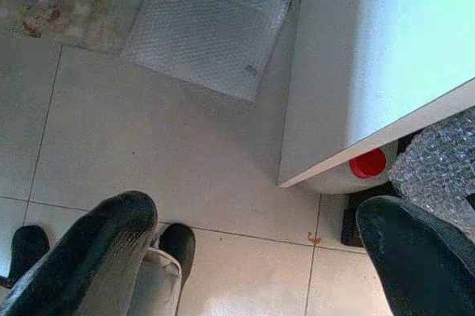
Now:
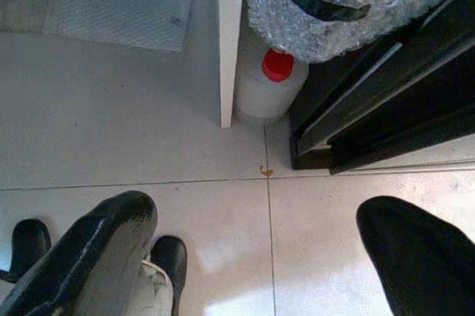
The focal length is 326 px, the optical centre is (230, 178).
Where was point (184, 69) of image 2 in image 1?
[251, 119]
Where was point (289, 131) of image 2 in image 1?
[345, 205]
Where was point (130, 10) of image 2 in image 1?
[209, 49]
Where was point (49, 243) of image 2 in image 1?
hidden
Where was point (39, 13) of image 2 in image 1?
[119, 36]
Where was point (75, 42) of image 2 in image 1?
[149, 71]
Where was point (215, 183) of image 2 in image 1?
[260, 241]
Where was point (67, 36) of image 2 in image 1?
[142, 64]
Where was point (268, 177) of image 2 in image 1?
[314, 245]
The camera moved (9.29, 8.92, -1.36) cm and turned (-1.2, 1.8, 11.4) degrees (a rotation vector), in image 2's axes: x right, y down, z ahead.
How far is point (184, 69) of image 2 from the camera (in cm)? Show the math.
Same point in image 1: (251, 119)
Lens distortion: small
Corrected for the turn = (251, 119) rotated by (1.2, -1.8, -11.4) degrees = (228, 110)
Shift in x = 228 - 184 = 44 px
Pixels from centre = 228 - 230 = -2 px
Depth = (focal length · move right - pixels from centre · move ahead) / shift = (326 · 9.29 - (-2) · (-1.36)) / 44 = (3028.54 - 2.72) / 44 = 3025.82 / 44 = 68.8 cm
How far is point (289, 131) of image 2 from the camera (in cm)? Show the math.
Same point in image 1: (345, 205)
Lens distortion: small
Corrected for the turn = (345, 205) rotated by (1.2, -1.8, -11.4) degrees = (336, 176)
Shift in x = 336 - 289 = 47 px
Pixels from centre = 336 - 230 = 106 px
Depth = (focal length · move right - pixels from centre · move ahead) / shift = (326 · 9.29 - 106 · (-1.36)) / 47 = (3028.54 - (-144.16)) / 47 = 3172.7 / 47 = 67.5 cm
